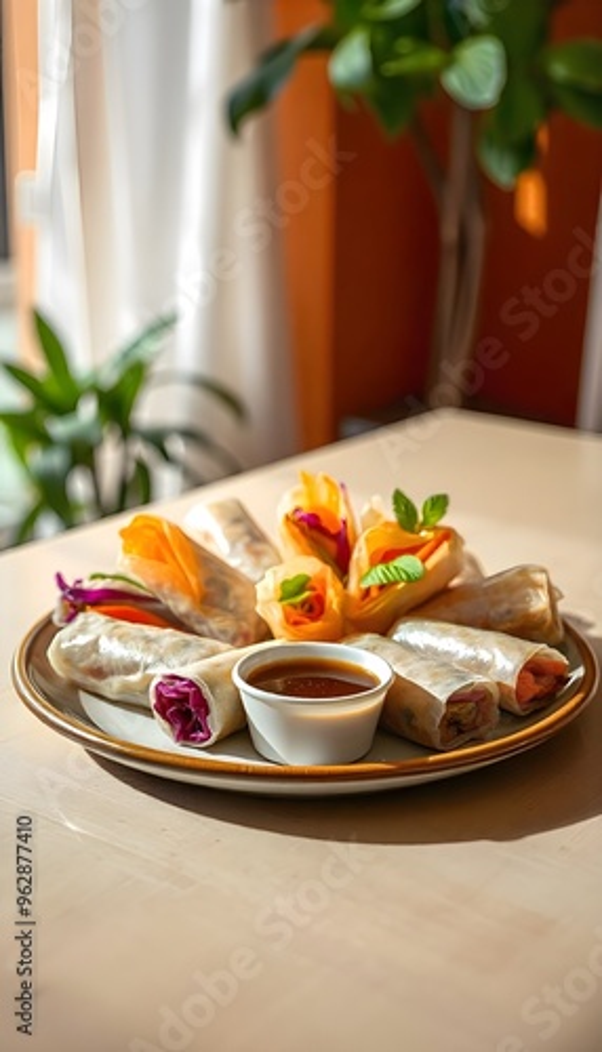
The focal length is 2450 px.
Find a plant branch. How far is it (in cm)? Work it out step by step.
Pixel: (428, 158)
Opposite edges: (415, 116), (440, 207)
Size in pixels = sqrt((440 - 415)^2 + (207 - 116)^2) = 94 px
True size: about 9.5 cm
Depth = focal length * true size / size in pixels = 2450 * 9.5 / 94 = 247.6 cm
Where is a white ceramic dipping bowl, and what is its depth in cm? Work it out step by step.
Pixel: (312, 712)
Opposite edges: (241, 697), (382, 703)
Size in pixels = sqrt((382 - 241)^2 + (703 - 697)^2) = 141 px
True size: about 6.5 cm
Depth = focal length * true size / size in pixels = 2450 * 6.5 / 141 = 112.9 cm
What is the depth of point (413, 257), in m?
2.841
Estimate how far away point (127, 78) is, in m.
2.406
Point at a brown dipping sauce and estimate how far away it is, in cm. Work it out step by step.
Pixel: (312, 678)
Opposite edges: (249, 676), (377, 680)
Size in pixels = sqrt((377 - 249)^2 + (680 - 676)^2) = 128 px
True size: about 6.1 cm
Depth = focal length * true size / size in pixels = 2450 * 6.1 / 128 = 116.8 cm
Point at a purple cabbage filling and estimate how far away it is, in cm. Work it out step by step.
Pixel: (182, 710)
Opposite edges: (165, 676), (201, 743)
Size in pixels = sqrt((201 - 165)^2 + (743 - 676)^2) = 76 px
True size: about 3.6 cm
Depth = focal length * true size / size in pixels = 2450 * 3.6 / 76 = 116.1 cm
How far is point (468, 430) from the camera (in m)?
1.785
